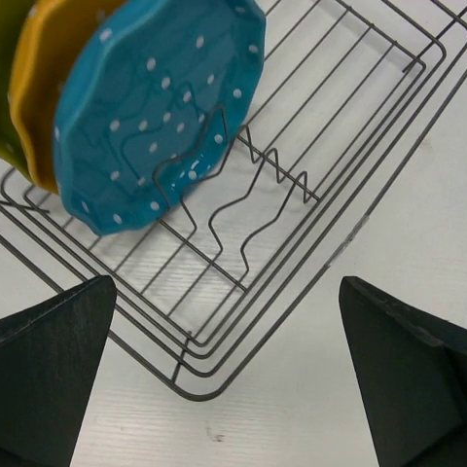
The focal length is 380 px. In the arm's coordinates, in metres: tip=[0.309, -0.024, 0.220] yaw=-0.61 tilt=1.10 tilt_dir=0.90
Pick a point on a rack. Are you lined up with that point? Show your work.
Rack: at (354, 89)
Spot straight below the gripper: (208, 304)
Error right in the picture: about 0.148 m
Error up in the picture: about 0.223 m
Picture right, in the arm's axes = (cos(yaw), sin(yaw)) = (cos(-0.61), sin(-0.61)) = (0.820, -0.573)
Picture up, in the arm's axes = (-sin(yaw), cos(yaw)) = (0.573, 0.820)
Move = error right * picture right + error up * picture up = 0.148 * (0.820, -0.573) + 0.223 * (0.573, 0.820) = (0.249, 0.098) m
Goal = tip + move = (0.309, -0.024) + (0.249, 0.098) = (0.558, 0.074) m
Length of the move = sqrt(0.249^2 + 0.098^2) = 0.268 m
Lined up (within 0.02 m)? 0.268 >= 0.02, so no
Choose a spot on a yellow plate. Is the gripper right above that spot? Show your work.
Yellow plate: at (57, 28)
Spot straight below the gripper: (208, 304)
Error right in the picture: about -0.087 m
Error up in the picture: about 0.131 m
Picture right, in the arm's axes = (cos(yaw), sin(yaw)) = (cos(-0.61), sin(-0.61)) = (0.820, -0.573)
Picture up, in the arm's axes = (-sin(yaw), cos(yaw)) = (0.573, 0.820)
Move = error right * picture right + error up * picture up = -0.087 * (0.820, -0.573) + 0.131 * (0.573, 0.820) = (0.004, 0.157) m
Goal = tip + move = (0.309, -0.024) + (0.004, 0.157) = (0.313, 0.133) m
Length of the move = sqrt(0.004^2 + 0.157^2) = 0.157 m
Lined up (within 0.02 m)? 0.157 >= 0.02, so no
